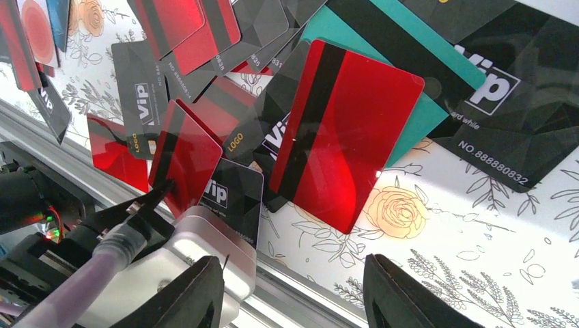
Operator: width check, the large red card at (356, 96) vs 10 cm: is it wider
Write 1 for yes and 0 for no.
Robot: 0
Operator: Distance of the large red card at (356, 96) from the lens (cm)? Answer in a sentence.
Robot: From the viewpoint of this photo, the large red card at (356, 96) is 13.3 cm away.
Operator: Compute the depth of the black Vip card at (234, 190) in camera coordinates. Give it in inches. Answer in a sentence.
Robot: Seen from the camera, the black Vip card at (234, 190) lies at a depth of 7.5 in.
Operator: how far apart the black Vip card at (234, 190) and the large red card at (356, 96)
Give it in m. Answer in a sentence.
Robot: The direct distance between the black Vip card at (234, 190) and the large red card at (356, 96) works out to 0.101 m.
